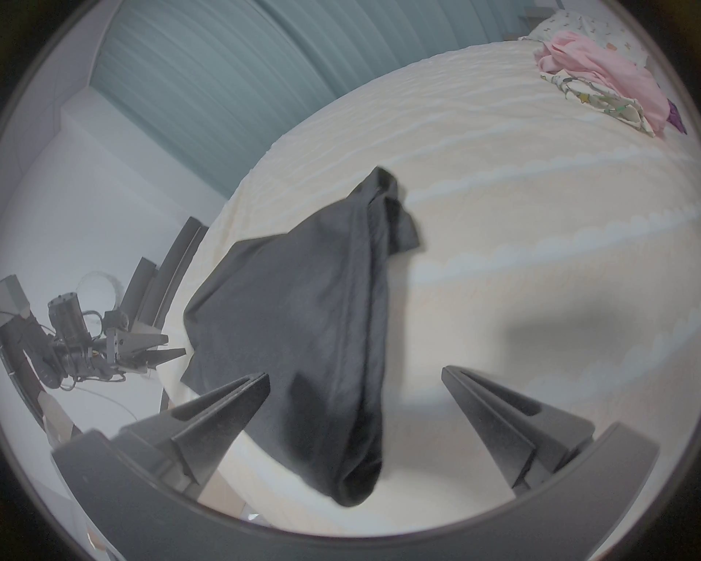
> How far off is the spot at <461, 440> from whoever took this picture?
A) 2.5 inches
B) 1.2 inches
A)
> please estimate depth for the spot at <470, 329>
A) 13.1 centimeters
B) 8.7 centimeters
B)
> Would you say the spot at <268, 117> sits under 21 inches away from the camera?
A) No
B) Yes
A)
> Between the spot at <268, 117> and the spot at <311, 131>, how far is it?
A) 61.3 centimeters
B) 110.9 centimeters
B)
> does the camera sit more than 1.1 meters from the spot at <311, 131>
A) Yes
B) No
B)
